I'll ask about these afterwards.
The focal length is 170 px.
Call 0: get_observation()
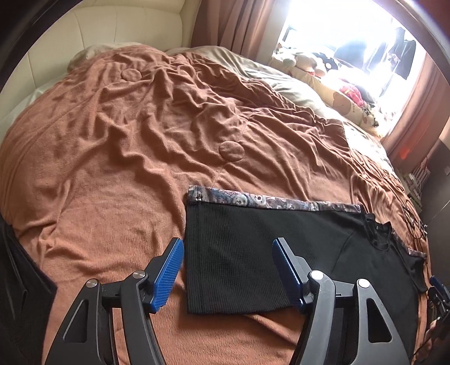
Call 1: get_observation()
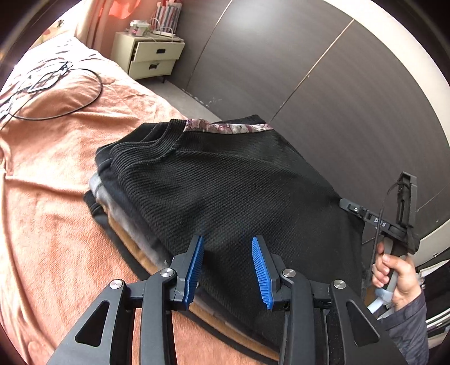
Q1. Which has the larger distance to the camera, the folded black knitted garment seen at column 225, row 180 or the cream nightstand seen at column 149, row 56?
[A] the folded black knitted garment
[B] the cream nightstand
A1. B

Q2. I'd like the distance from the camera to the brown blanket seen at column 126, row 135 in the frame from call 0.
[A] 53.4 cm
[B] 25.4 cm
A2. B

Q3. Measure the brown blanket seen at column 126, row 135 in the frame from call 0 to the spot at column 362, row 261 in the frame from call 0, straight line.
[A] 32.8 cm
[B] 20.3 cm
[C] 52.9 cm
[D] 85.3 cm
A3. C

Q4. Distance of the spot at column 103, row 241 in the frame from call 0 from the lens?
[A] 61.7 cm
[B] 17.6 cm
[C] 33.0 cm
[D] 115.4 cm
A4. B

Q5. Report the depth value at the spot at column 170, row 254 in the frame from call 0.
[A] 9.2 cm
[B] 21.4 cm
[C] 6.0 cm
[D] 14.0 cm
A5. A

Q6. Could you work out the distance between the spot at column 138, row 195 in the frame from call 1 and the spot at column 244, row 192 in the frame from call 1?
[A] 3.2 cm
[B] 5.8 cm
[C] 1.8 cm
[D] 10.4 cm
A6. D

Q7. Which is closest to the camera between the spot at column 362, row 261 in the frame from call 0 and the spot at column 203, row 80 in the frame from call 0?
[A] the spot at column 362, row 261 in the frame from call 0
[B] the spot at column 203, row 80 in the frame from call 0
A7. A

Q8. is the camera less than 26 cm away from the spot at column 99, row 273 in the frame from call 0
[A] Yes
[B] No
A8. A

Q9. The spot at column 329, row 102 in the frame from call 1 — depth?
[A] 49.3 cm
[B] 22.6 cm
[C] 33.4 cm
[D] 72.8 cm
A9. D

